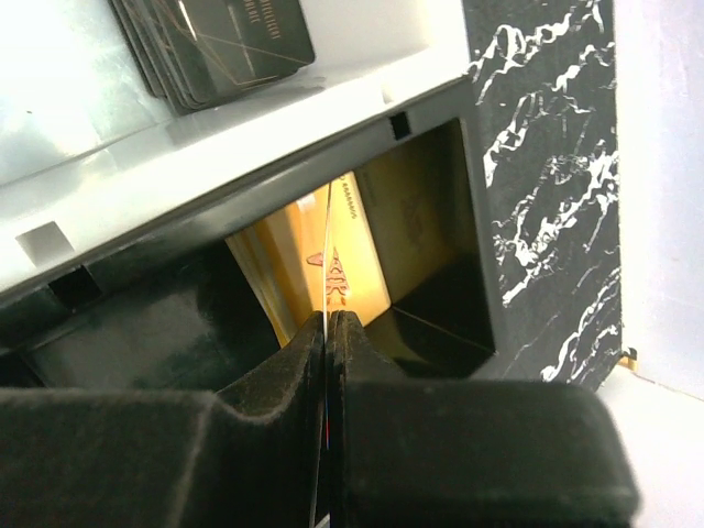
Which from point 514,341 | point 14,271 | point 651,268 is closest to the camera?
point 14,271

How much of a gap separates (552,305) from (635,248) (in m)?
0.150

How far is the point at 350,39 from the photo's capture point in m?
0.151

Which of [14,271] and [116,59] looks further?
[116,59]

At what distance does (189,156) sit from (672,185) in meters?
0.440

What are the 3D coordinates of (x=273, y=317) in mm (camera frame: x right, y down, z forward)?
(-36, 22, 195)

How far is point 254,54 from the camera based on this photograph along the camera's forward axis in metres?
0.159

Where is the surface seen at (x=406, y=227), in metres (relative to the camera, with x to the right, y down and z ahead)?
(0.023, -0.018, 0.187)

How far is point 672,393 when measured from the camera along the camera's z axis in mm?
508

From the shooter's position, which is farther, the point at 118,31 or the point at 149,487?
the point at 118,31

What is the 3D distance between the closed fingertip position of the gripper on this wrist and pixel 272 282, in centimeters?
4.7

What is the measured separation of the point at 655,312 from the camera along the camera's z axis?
472mm

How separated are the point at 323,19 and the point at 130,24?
6.5 centimetres

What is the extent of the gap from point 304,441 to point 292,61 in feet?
0.466

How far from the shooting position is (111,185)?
0.278 feet

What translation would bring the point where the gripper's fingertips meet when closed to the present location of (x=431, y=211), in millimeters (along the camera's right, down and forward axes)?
(39, -39, 21)

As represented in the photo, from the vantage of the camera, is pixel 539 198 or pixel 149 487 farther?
pixel 539 198

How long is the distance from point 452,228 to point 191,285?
10.5cm

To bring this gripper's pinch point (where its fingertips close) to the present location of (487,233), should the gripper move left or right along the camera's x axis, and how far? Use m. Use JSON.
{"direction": "right", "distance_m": 0.058}

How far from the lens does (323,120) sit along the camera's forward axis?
0.358ft

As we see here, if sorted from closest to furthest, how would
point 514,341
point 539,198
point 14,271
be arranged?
1. point 14,271
2. point 539,198
3. point 514,341

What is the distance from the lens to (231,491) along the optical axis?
4.3 cm

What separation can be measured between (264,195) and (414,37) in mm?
72

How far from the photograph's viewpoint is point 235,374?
0.196 meters

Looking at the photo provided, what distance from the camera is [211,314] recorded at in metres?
0.181

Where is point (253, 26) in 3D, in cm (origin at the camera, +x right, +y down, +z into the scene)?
(-3.6, -8.8, 15.6)

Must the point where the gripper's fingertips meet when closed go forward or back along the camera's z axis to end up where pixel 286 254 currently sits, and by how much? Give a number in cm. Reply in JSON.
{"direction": "forward", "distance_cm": 3.6}
